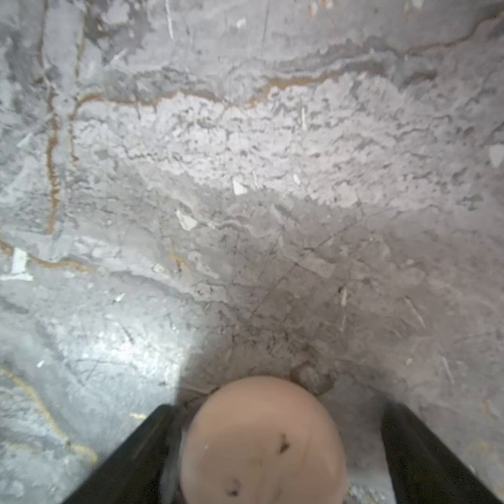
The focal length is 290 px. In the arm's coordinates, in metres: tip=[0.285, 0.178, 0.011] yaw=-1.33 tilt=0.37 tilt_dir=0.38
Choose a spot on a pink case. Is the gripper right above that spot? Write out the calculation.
Pink case: pixel (262, 442)
Where the gripper would land: (285, 419)
Gap right in the image ≈ -0.005 m
Gap up in the image ≈ 0.006 m (as if seen from straight overhead; perspective puts the point's pixel below the landing spot)
Image right, in the arm's axes = (cos(yaw), sin(yaw)) = (cos(-1.33), sin(-1.33)) = (0.238, -0.971)
Image up, in the arm's axes = (-sin(yaw), cos(yaw)) = (0.971, 0.238)
Move = gap right × image right + gap up × image up = -0.005 × (0.238, -0.971) + 0.006 × (0.971, 0.238) = (0.005, 0.006) m
Target = tip + move = (0.285, 0.178) + (0.005, 0.006) = (0.290, 0.184) m
Length of the move = √(0.005² + 0.006²) = 0.008 m
Lined up (within 0.02 m)? 0.008 < 0.02, so yes
